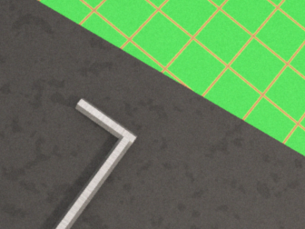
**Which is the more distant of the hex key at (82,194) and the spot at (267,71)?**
spot at (267,71)

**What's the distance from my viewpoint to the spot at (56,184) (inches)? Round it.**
9

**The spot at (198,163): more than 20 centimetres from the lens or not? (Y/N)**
Y

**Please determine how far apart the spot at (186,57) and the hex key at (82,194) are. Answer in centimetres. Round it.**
9

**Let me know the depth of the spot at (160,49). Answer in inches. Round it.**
10

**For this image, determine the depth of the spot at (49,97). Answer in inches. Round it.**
10

